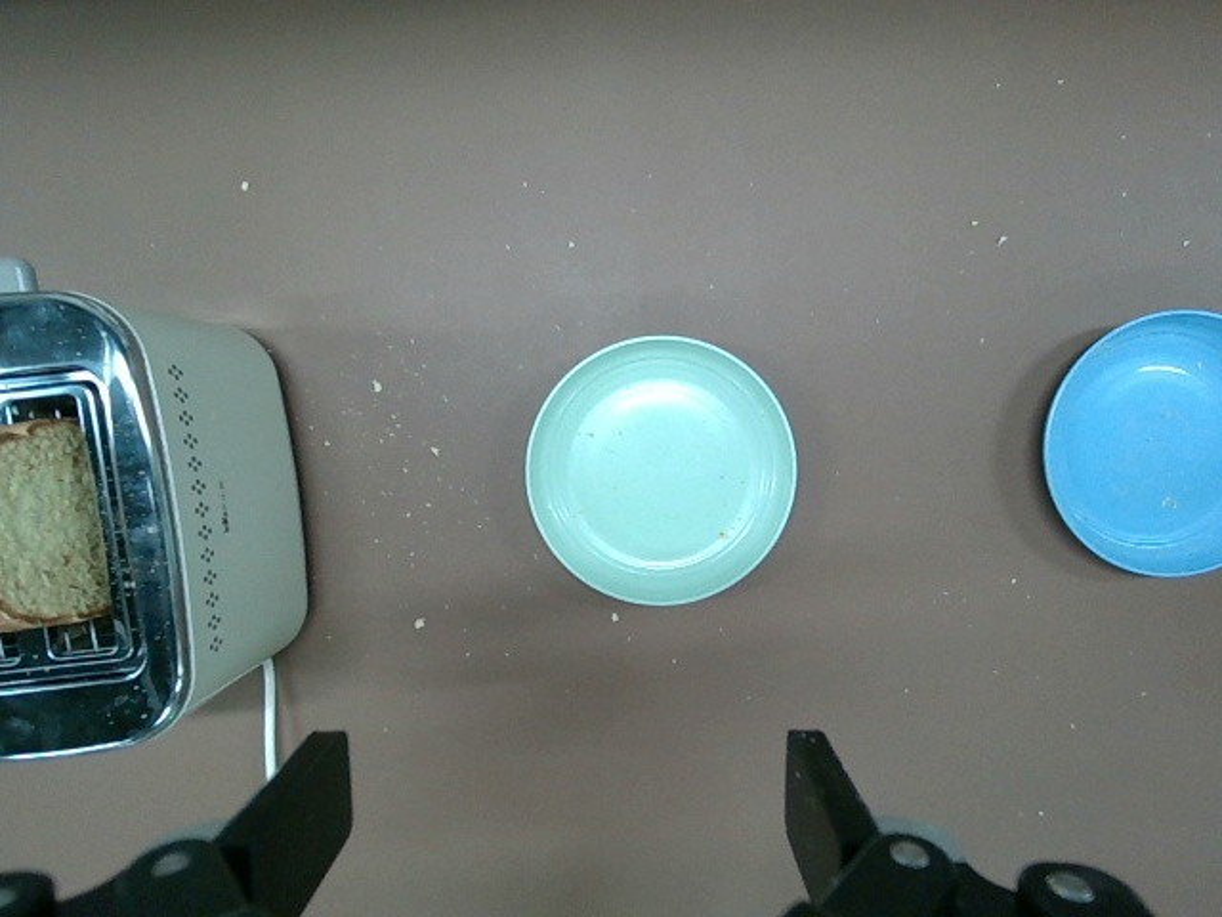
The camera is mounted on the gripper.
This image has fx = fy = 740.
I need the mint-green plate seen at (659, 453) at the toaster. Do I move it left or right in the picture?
left
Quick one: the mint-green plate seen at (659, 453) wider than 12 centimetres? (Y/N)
Y
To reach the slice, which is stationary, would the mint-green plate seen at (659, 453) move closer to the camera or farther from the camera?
closer
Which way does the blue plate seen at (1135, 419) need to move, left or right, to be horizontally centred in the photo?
left
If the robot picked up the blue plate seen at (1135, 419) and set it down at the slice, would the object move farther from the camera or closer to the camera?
closer
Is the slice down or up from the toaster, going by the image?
down
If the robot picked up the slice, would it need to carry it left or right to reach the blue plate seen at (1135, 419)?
right
